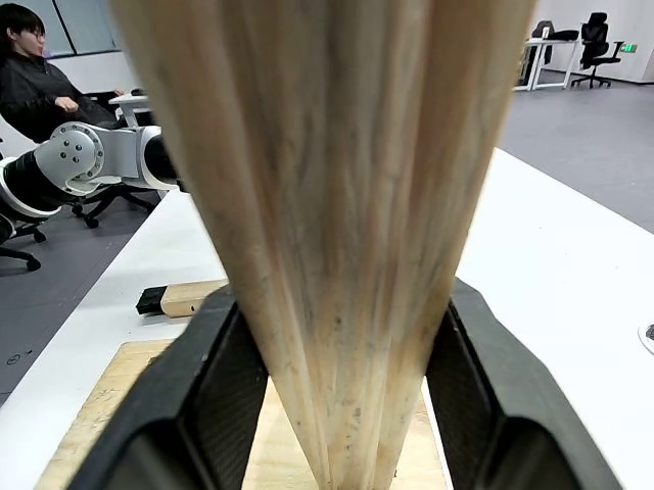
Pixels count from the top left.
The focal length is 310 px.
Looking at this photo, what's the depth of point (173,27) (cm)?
3.6 cm from the camera.
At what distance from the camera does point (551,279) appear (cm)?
Around 32.5 cm.
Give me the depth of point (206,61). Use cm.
Point (206,61) sits about 3.9 cm away.
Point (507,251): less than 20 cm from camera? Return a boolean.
False
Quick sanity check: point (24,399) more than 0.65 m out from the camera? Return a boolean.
False
